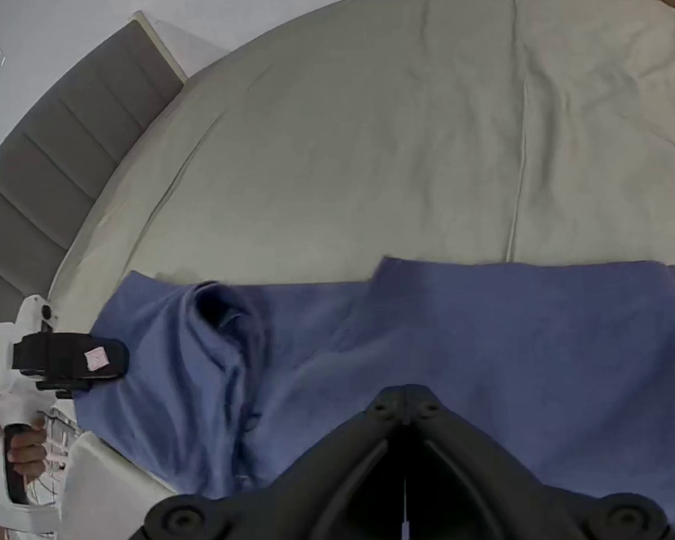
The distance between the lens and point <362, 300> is 203 millimetres.
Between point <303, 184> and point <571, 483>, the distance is 303 millimetres.
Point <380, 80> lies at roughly 351 millimetres from the camera.
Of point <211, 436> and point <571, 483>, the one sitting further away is point <211, 436>.
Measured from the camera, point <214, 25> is 904 millimetres away.
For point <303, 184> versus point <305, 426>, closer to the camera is point <305, 426>.
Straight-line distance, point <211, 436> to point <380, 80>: 404 millimetres.
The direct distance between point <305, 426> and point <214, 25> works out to 1294 millimetres.
